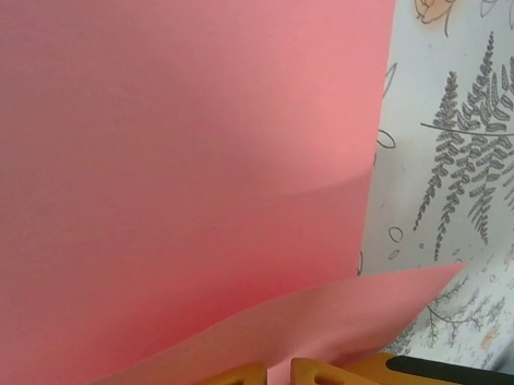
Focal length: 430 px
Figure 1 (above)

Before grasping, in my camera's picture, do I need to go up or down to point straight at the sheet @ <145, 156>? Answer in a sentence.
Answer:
In the camera picture, the jaws need to travel toward the sheet @ <145, 156> by going up.
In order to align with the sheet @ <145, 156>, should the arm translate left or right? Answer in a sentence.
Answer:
To center on the sheet @ <145, 156>, the arm must translate left.
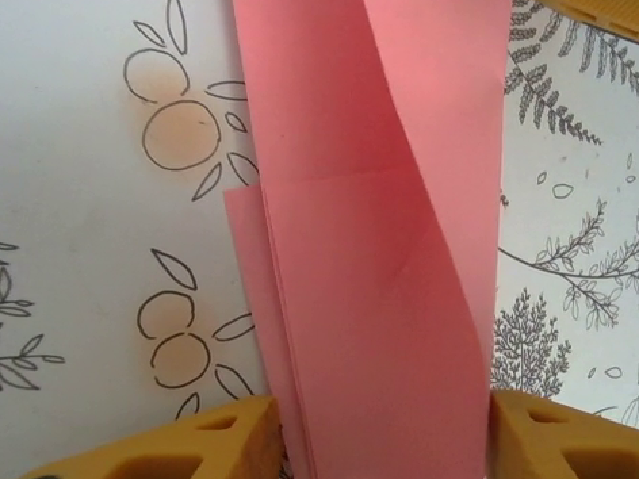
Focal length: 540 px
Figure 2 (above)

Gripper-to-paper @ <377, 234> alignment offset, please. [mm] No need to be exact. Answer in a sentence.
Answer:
To aim the arm at the paper @ <377, 234>, jog it 1 mm left and 31 mm up.
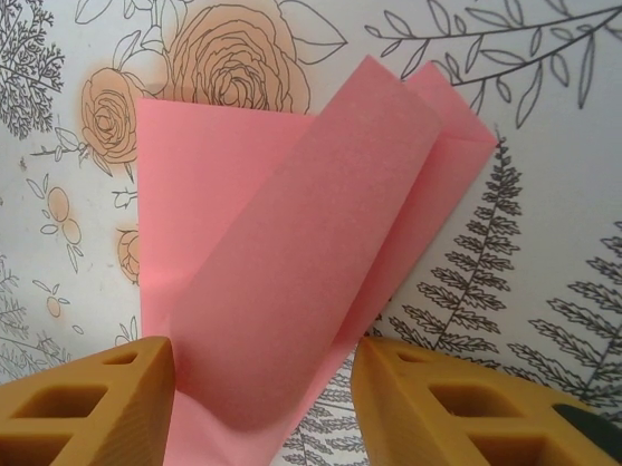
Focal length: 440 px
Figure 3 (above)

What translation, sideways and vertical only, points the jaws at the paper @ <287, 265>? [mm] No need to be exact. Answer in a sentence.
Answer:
The planar move that aligns the end effector with the paper @ <287, 265> is 4 mm right and 23 mm up.
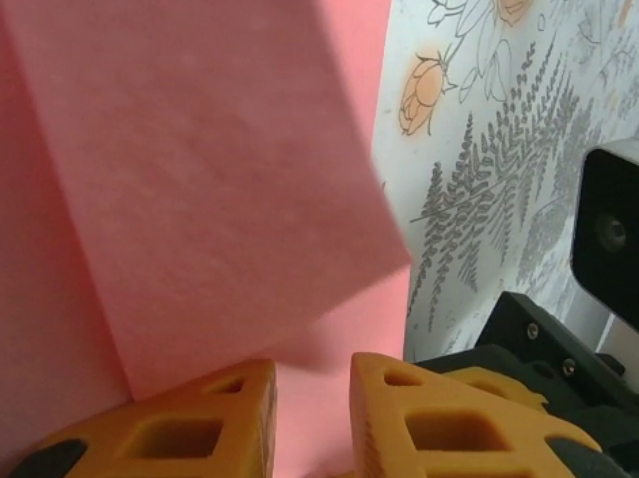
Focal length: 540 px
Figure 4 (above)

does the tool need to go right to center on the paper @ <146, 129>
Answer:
no
